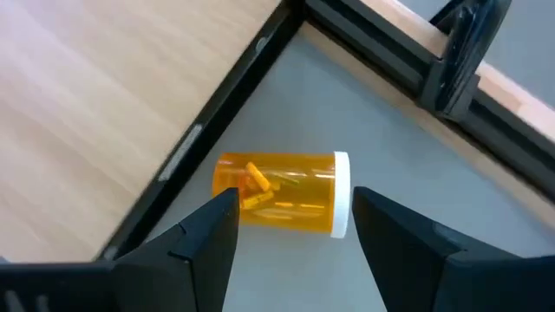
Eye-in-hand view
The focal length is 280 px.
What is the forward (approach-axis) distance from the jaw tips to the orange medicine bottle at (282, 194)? approx. 0.020 m
